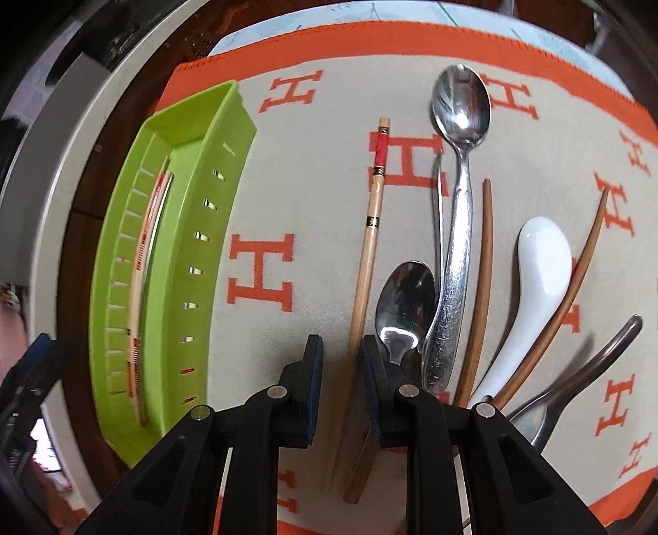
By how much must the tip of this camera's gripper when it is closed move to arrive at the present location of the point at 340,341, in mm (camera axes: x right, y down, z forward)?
(-1, -6, 1)

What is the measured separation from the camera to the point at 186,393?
0.124 meters

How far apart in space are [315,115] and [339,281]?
0.121 meters

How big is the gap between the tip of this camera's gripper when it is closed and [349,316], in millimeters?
19

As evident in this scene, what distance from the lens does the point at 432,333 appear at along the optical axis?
0.118 m

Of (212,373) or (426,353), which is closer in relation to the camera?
(426,353)

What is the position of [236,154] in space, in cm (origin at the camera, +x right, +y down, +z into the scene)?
(-7.1, -8.7, 14.6)

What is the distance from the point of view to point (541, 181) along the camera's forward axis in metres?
0.112

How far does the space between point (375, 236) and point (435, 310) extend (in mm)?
50

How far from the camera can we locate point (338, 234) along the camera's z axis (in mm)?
137

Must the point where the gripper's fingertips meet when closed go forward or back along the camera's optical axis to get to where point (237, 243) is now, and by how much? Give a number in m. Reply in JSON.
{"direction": "forward", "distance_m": 0.022}

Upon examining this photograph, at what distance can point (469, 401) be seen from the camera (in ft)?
0.362

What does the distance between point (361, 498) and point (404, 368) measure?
95mm

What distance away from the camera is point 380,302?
123mm

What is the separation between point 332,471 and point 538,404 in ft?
0.422

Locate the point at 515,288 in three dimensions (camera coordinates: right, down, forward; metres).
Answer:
(0.094, 0.003, 0.112)

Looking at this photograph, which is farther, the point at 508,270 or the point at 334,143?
the point at 334,143

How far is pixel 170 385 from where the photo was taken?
0.362 feet

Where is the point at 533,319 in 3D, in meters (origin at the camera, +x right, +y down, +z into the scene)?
(0.095, 0.018, 0.097)

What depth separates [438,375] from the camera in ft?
0.383

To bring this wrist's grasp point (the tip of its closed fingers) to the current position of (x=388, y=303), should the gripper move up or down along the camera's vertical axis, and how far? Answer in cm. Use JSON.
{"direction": "up", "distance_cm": 2.6}

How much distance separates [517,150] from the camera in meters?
0.117

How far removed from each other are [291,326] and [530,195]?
0.536ft

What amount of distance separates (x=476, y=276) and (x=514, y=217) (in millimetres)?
44

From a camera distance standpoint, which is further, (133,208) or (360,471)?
(133,208)
